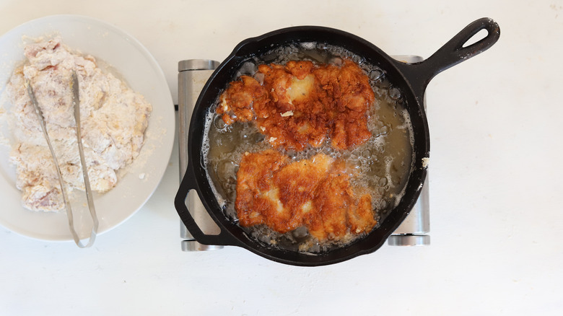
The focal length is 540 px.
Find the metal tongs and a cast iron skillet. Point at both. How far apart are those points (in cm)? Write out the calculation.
Metal tongs: pixel (81, 161), depth ≈ 72.1 cm
Cast iron skillet: pixel (374, 55), depth ≈ 66.5 cm
Difference in the image plane ≈ 40.2 cm
Depth difference = 72.1 − 66.5 = 5.6 cm
Straight-line distance = √(difference in the image plane² + depth difference²) = √(40.2² + 5.6²) = 40.6 cm
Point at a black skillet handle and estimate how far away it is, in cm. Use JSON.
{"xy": [451, 53], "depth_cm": 62.0}
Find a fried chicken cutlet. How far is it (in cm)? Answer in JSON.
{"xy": [303, 104], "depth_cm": 67.9}
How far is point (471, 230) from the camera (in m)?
0.790
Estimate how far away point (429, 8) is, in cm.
79.9
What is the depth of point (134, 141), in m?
0.739
